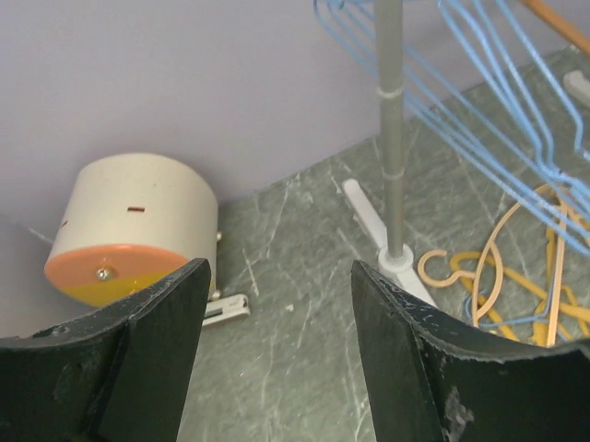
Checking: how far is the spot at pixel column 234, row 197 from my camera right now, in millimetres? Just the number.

775

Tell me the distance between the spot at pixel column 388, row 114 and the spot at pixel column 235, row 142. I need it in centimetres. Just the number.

39.0

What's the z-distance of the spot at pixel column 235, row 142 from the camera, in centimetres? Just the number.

66.6

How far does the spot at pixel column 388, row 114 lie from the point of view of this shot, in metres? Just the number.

0.331

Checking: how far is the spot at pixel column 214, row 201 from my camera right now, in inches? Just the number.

25.4

